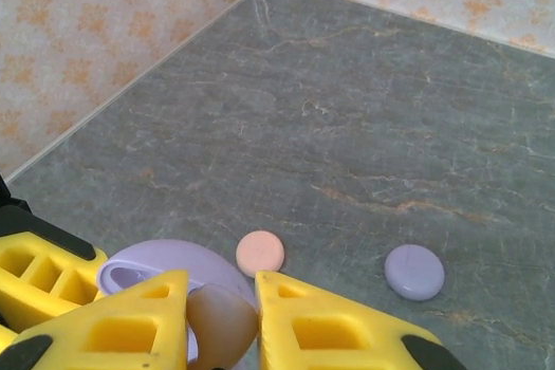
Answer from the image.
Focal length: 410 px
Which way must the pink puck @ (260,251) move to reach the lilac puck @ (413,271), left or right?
Right
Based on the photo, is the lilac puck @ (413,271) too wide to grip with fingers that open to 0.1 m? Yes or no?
No
